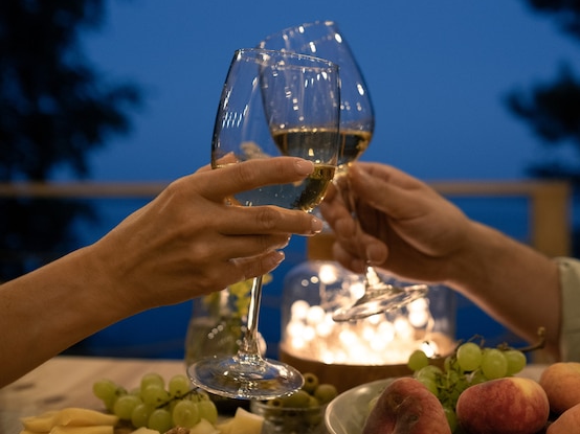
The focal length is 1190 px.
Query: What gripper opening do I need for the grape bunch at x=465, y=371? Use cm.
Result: Just about 7.7 cm.
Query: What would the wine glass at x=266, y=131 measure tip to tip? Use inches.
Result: I make the wine glass at x=266, y=131 about 9.3 in.
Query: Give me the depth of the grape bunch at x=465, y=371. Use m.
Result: Depth: 0.860 m.
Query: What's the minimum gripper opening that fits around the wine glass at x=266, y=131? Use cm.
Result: It's about 7.8 cm across.
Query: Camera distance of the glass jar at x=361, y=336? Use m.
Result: Close to 1.048 m.
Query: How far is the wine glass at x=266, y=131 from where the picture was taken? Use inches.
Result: The depth is 31.2 in.
